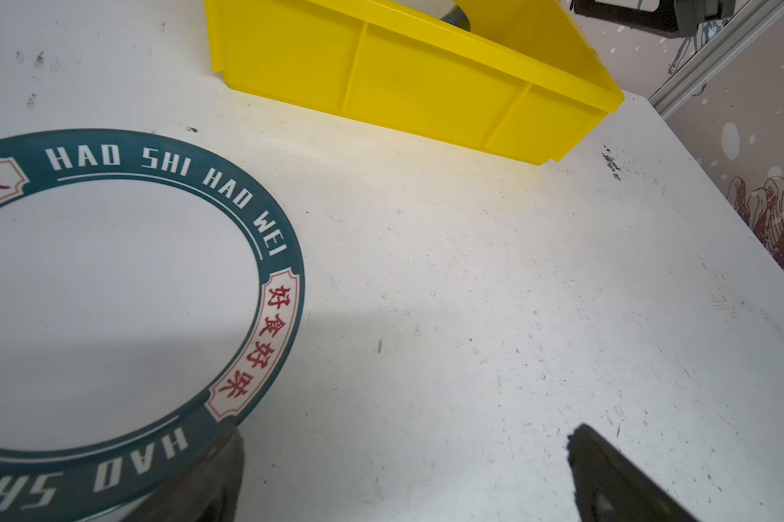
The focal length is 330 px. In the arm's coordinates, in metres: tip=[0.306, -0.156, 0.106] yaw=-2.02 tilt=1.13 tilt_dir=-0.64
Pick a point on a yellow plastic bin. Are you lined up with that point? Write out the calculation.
Yellow plastic bin: at (507, 89)
Where the gripper would land, going straight down: (331, 472)
Error right in the image ≈ 0.107 m
Error up in the image ≈ 0.266 m
Image right, in the arm's axes = (cos(yaw), sin(yaw)) = (cos(-2.02), sin(-2.02)) = (-0.434, -0.901)
Image up, in the arm's axes = (-sin(yaw), cos(yaw)) = (0.901, -0.434)
Move = error right * image right + error up * image up = 0.107 * (-0.434, -0.901) + 0.266 * (0.901, -0.434) = (0.193, -0.212) m
Goal = tip + move = (0.306, -0.156) + (0.193, -0.212) = (0.499, -0.368) m
Distance to move = sqrt(0.193^2 + (-0.212)^2) = 0.287 m
Lined up (within 0.02 m)? 0.287 >= 0.02, so no
